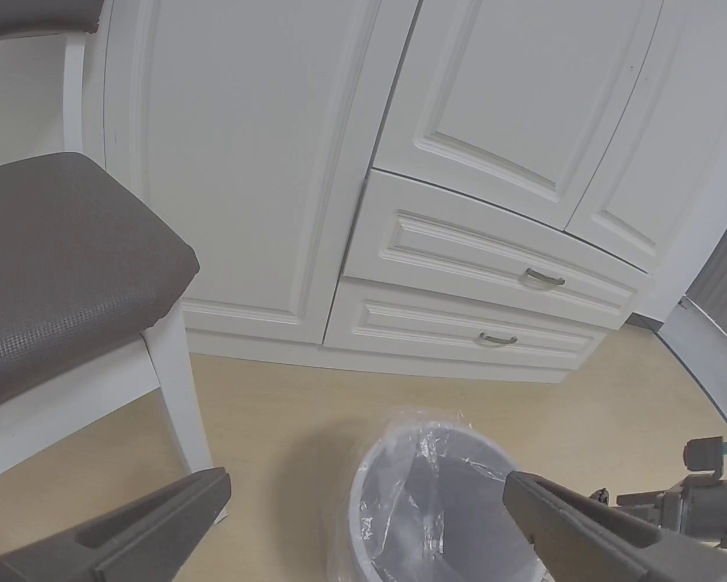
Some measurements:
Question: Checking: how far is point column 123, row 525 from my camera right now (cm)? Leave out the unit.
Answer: 4.5

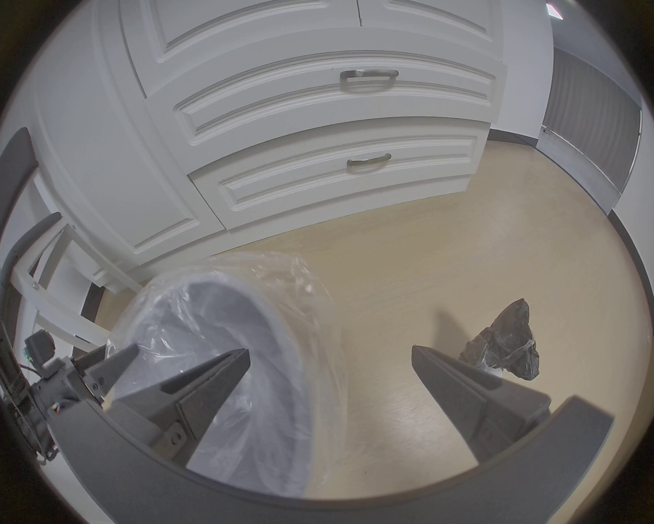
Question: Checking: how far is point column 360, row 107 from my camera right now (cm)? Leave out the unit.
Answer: 26.6

